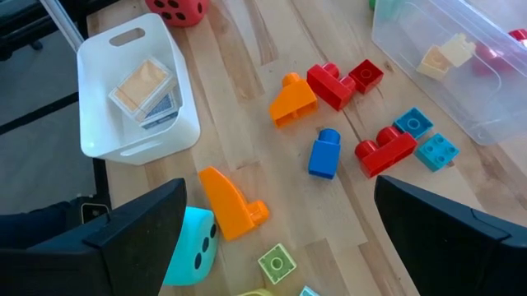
A scan reads the image's pixels row by row starting from the top. Which does it reach first, the red die at column 182, row 12 or the green block at column 277, row 263?
Answer: the red die
Pushing it away from the image centre, which direction does the red two-stud block at column 380, row 156 go: left or right?
Answer: right
After a quarter turn clockwise of the image, which of the red studded plastic block at column 366, row 74 or the green block at column 277, row 263 lies closer to the left edge?
Answer: the green block
Taking the gripper as zero, is the red die at column 182, row 12's sideways error toward the camera's left or right?
Answer: left
If the arm slides the red die at column 182, row 12 to the left in the image, does that move it toward or away from the red two-stud block at column 380, row 156?
Answer: away from
If a horizontal line swept down the image from its top edge, which would it touch first, the red die at column 182, row 12 or the red two-stud block at column 380, row 156?
Answer: the red die
